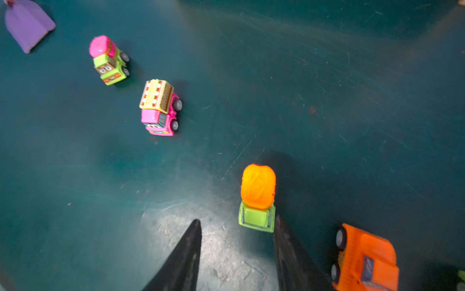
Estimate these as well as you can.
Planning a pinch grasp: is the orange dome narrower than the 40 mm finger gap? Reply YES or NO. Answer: YES
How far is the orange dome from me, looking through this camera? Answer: 121 mm
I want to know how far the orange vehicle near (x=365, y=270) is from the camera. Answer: 102 mm
